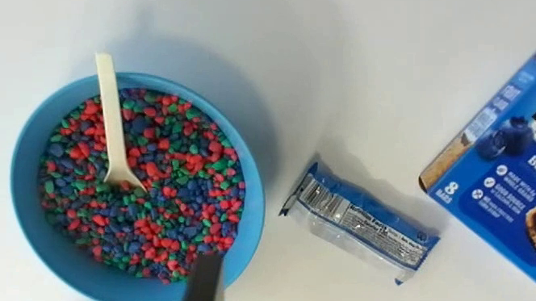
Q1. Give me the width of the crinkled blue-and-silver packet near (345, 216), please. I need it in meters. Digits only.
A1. 0.045

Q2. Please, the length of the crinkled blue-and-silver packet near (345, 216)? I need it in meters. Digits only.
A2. 0.115

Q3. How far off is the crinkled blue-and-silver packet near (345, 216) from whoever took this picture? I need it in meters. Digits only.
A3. 0.445

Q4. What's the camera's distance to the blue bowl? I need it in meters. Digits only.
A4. 0.448

